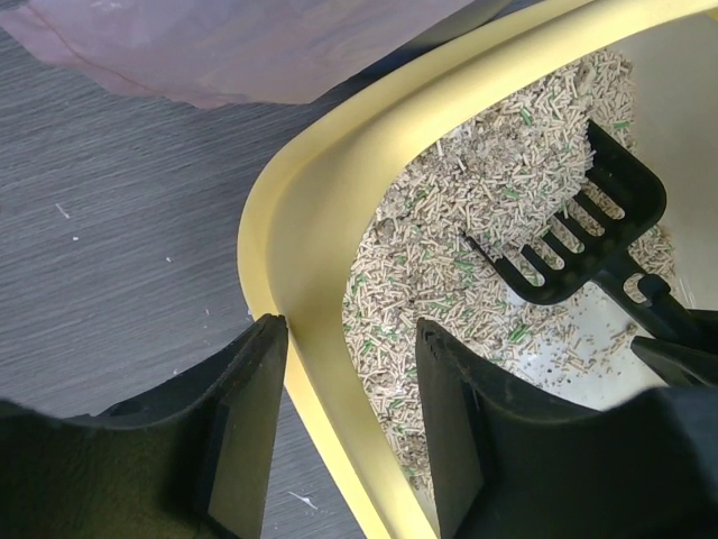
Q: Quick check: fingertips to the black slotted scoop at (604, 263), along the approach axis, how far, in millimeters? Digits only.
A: 79
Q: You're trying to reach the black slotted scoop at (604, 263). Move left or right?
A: right
